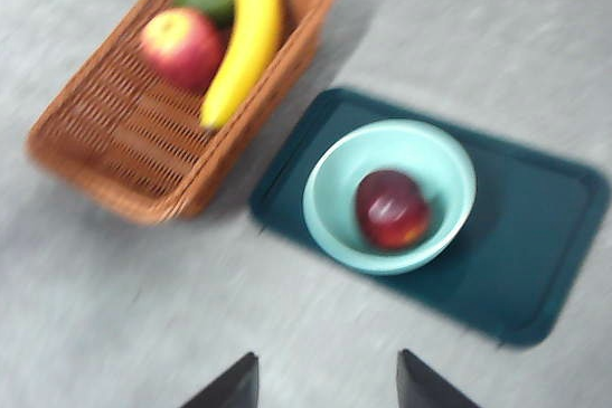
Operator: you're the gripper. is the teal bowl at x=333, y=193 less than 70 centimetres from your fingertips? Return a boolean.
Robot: True
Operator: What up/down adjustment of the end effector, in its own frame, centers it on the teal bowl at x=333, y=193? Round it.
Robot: 3 centimetres down
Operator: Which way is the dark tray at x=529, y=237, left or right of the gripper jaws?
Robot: Right
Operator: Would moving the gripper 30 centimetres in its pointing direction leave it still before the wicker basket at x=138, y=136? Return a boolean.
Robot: True
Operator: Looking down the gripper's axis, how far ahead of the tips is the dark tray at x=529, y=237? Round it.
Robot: 26 centimetres
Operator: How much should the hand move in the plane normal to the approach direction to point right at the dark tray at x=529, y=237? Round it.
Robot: 16 centimetres to the right, 6 centimetres down
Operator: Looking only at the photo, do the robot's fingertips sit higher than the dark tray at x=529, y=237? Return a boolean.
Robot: False
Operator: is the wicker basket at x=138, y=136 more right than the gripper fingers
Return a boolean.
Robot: False
